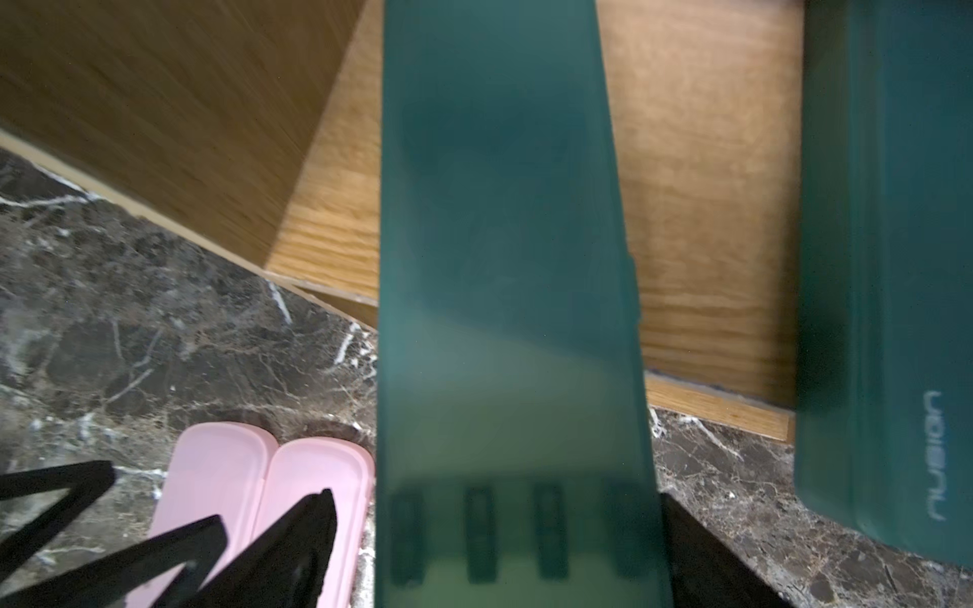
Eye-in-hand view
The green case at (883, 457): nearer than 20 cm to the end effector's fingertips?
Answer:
Yes
